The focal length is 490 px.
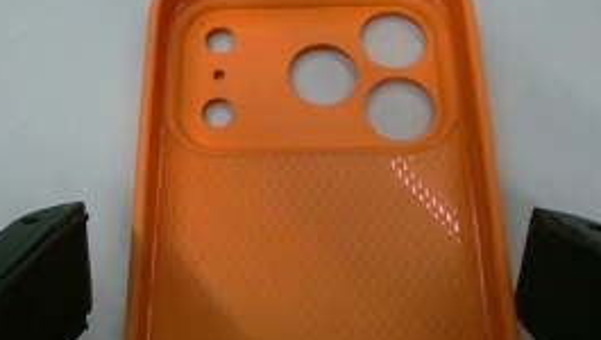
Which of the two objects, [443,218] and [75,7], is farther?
[75,7]

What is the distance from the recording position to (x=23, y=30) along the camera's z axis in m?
0.129

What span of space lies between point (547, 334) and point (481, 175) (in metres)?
0.037

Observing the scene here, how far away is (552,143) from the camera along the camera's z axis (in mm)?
120

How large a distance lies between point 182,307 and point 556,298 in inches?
2.68

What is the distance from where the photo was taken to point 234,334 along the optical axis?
9.0cm

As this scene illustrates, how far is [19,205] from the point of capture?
11.3 centimetres

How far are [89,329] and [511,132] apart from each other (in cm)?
10.7

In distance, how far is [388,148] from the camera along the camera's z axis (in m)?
0.116

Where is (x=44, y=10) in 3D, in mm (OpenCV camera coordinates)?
(-71, -44, 131)

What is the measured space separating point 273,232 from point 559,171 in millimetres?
67

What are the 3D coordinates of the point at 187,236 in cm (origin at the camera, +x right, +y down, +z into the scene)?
(-2.3, 1.4, 9.8)

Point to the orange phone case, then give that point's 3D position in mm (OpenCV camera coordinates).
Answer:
(316,245), at (3, 17, 108)

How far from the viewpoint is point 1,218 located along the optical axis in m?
0.112

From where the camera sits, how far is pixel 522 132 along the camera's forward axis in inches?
4.78

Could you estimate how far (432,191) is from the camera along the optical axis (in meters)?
0.113

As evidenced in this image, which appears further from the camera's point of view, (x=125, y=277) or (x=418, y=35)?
(x=418, y=35)
